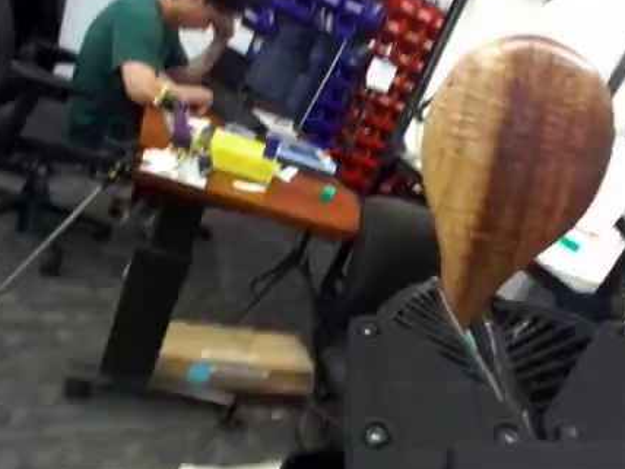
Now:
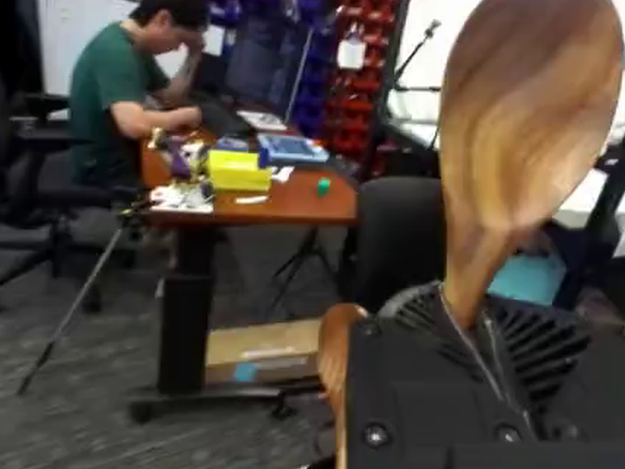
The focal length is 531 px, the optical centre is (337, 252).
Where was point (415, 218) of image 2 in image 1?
[411, 243]
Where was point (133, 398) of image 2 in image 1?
[71, 373]
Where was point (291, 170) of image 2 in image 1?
[295, 171]
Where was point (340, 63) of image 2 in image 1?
[369, 83]
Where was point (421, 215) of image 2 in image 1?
[425, 242]
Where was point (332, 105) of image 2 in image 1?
[343, 134]
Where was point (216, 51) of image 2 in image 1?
[242, 51]
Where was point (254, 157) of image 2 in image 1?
[261, 146]
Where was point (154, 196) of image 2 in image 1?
[145, 156]
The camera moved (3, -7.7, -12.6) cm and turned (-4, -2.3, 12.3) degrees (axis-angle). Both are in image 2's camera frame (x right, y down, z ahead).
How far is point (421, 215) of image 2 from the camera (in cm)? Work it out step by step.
In image 1: (425, 242)
Lens distortion: small
Without the rotation = (425, 242) rotated by (4, 2.3, -12.3) degrees = (439, 184)
Disparity in y = 184 − 215 = -31 px
Pixels from centre = 184 − 252 = -68 px
Depth = (focal length × move down − pixels from centre × move ahead) / disparity = (531 × (-7.7) − (-68) × (-12.6)) / (-31) = (-4088.7 − 856.8) / (-31) = -4945.5 / (-31) = 159.5 cm
